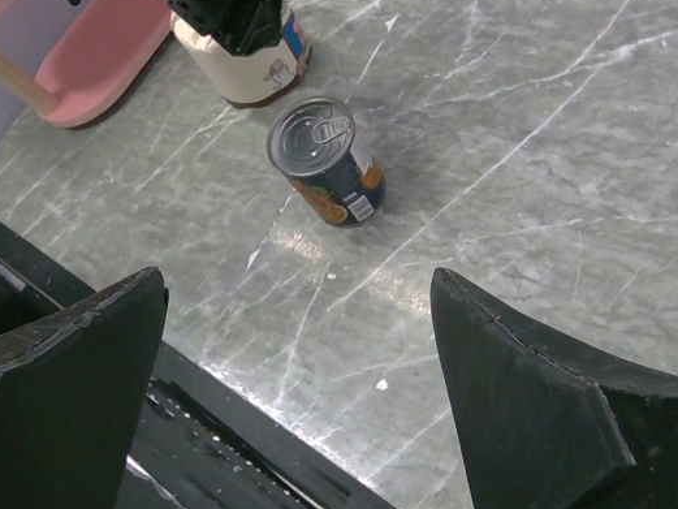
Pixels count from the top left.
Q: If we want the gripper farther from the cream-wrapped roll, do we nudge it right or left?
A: Right
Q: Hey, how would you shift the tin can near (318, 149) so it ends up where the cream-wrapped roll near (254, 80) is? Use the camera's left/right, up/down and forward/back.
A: 0.067 m to the left / 0.093 m up / 0.144 m forward
